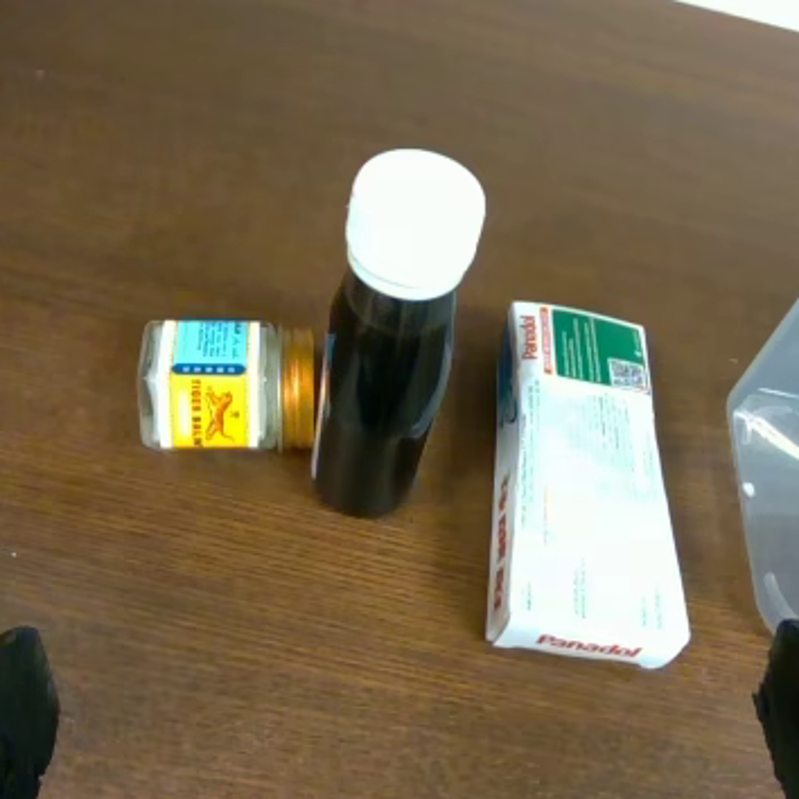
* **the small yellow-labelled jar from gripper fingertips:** 13.6 cm
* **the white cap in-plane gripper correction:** right 0.1 cm; up 4.0 cm
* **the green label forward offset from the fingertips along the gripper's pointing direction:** 17.2 cm
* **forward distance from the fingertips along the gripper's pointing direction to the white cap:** 9.2 cm
